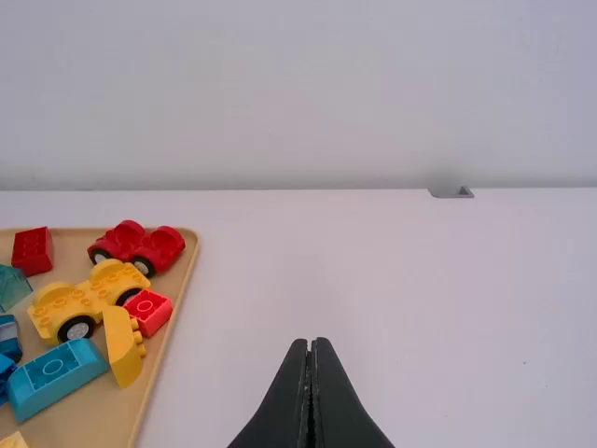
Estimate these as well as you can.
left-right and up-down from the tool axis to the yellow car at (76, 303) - 21.0 centimetres to the left / 13.4 centimetres down
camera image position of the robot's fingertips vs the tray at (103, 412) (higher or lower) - higher
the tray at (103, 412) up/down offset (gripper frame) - 16.8 centimetres down
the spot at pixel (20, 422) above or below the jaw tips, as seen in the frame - below
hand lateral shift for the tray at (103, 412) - 15.2 centimetres to the left
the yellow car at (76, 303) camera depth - 32.8 centimetres
